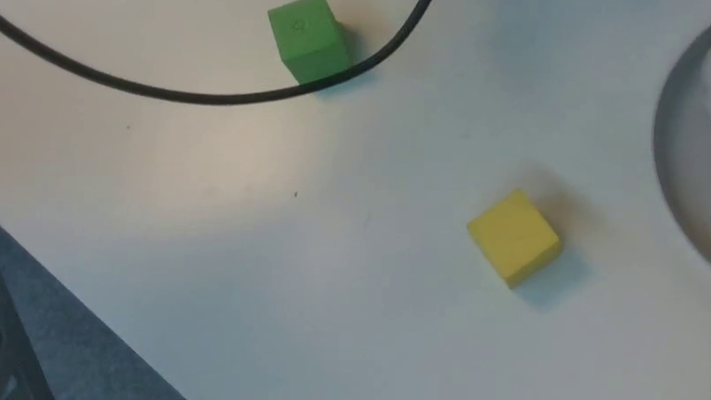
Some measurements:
**Question:** Say how far the surface at (502,61) is from the surface at (227,16). Measure in centimetres.
**Answer:** 18.9 cm

**Question:** From the camera, how far is the surface at (210,357) in centimetres?
**Answer:** 48.4 cm

**Question:** distance from camera to the surface at (616,223) in centimetres?
**Answer:** 45.1 cm

**Question:** What's the distance from my viewpoint to the surface at (239,287) in centimetres?
**Answer:** 49.2 cm

**Question:** Looking at this photo, what's the depth of the surface at (502,61) in centimetres?
**Answer:** 49.4 cm

